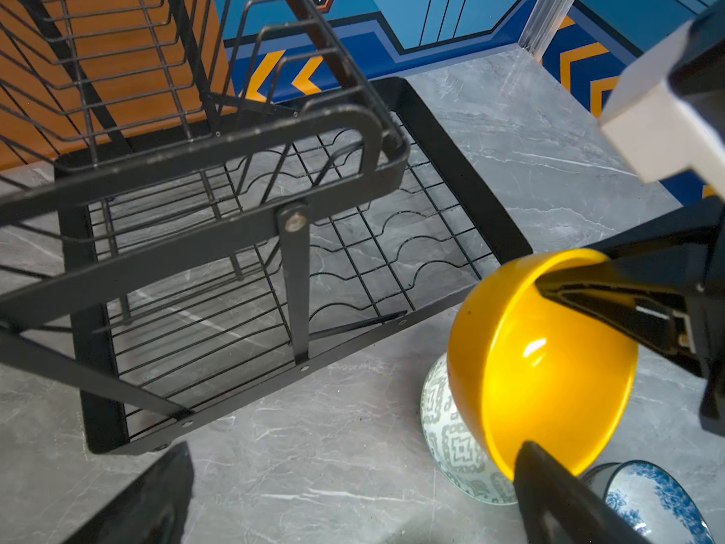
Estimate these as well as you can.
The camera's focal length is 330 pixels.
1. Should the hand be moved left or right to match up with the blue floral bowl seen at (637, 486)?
right
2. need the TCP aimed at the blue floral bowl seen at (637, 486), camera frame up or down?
down
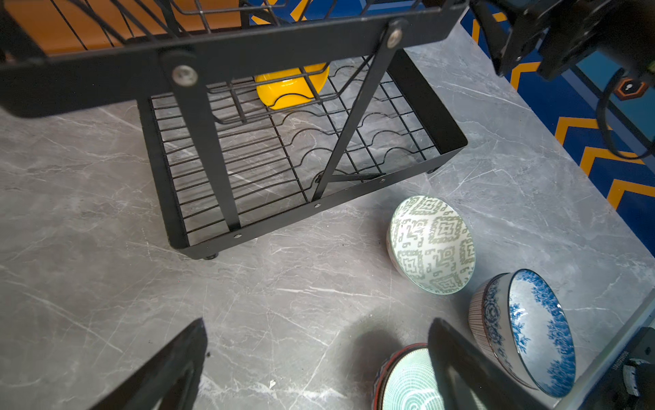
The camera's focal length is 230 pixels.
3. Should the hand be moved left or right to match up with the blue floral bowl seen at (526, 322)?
right
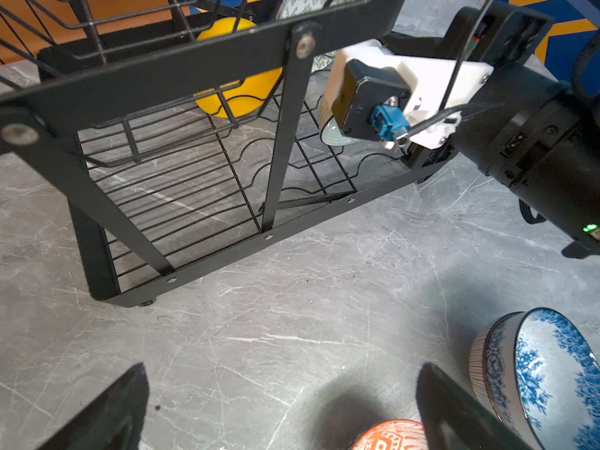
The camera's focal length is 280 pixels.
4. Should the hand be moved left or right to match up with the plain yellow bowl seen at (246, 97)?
left
